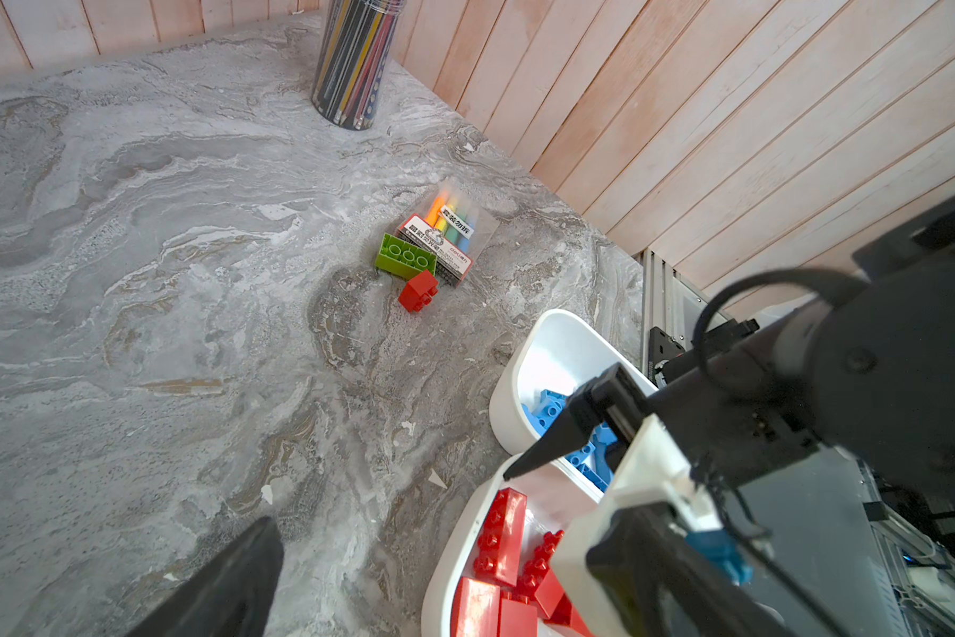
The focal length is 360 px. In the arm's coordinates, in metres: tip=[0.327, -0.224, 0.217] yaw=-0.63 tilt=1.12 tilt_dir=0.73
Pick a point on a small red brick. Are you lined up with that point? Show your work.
Small red brick: at (418, 291)
Going straight down, the gripper lands at: (331, 573)
Gap right in the image ≈ 0.040 m
Gap up in the image ≈ 0.223 m
Image right, in the arm's axes = (cos(yaw), sin(yaw)) = (cos(-0.63), sin(-0.63)) = (0.808, -0.589)
Image up, in the arm's axes = (-sin(yaw), cos(yaw)) = (0.589, 0.808)
Move = gap right × image right + gap up × image up = 0.040 × (0.808, -0.589) + 0.223 × (0.589, 0.808) = (0.164, 0.157) m
Goal = tip + move = (0.327, -0.224) + (0.164, 0.157) = (0.491, -0.067) m
Distance to move = √(0.164² + 0.157²) = 0.227 m
Lined up (within 0.02 m)? 0.227 ≥ 0.02, so no
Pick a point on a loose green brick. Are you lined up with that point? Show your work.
Loose green brick: at (405, 257)
Going straight down, the gripper lands at: (331, 573)
Gap right in the image ≈ 0.026 m
Gap up in the image ≈ 0.275 m
Image right, in the arm's axes = (cos(yaw), sin(yaw)) = (cos(-0.63), sin(-0.63)) = (0.808, -0.589)
Image up, in the arm's axes = (-sin(yaw), cos(yaw)) = (0.589, 0.808)
Move = gap right × image right + gap up × image up = 0.026 × (0.808, -0.589) + 0.275 × (0.589, 0.808) = (0.183, 0.207) m
Goal = tip + move = (0.327, -0.224) + (0.183, 0.207) = (0.510, -0.017) m
Distance to move = √(0.183² + 0.207²) = 0.276 m
Lined up (within 0.02 m)? 0.276 ≥ 0.02, so no
